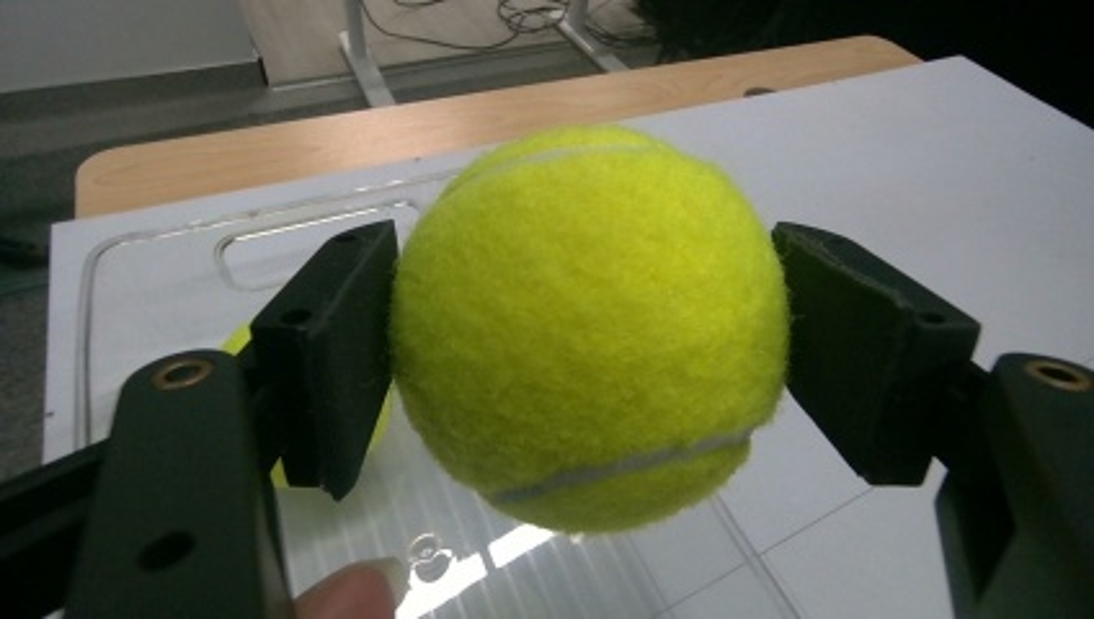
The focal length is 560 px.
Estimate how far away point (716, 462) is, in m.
0.09
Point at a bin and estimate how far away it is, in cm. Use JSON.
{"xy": [171, 297], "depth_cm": 27.8}
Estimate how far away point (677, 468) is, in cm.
8.5
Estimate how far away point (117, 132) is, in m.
1.41
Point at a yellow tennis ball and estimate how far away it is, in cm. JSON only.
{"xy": [592, 321], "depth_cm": 7.9}
